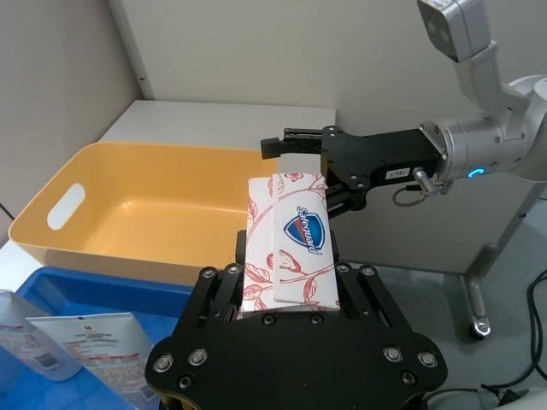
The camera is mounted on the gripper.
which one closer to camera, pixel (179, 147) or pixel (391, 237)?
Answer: pixel (179, 147)
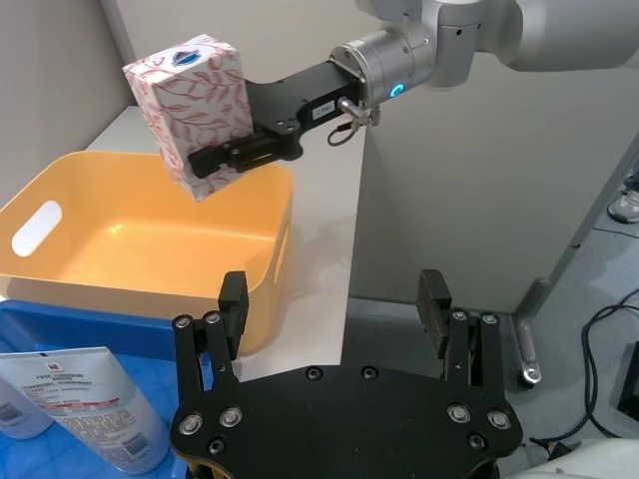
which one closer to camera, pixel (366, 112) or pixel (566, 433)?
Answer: pixel (366, 112)
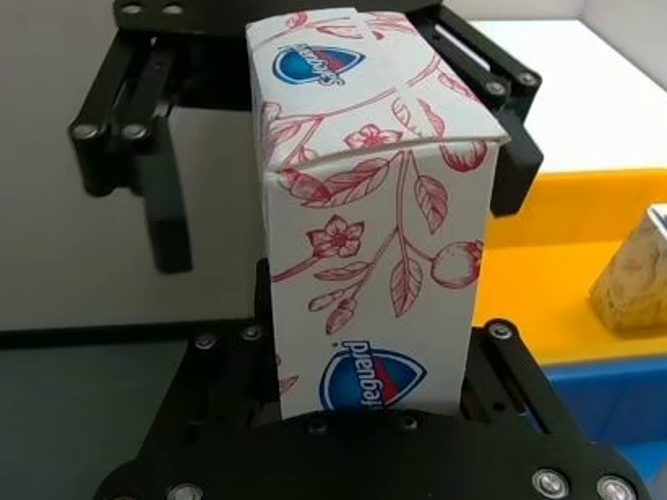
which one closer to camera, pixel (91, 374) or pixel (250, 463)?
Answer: pixel (250, 463)
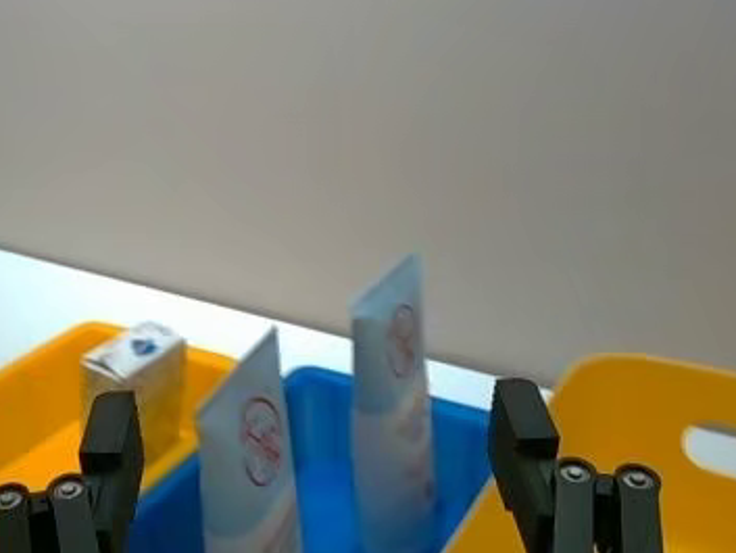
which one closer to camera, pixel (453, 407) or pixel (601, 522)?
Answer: pixel (601, 522)
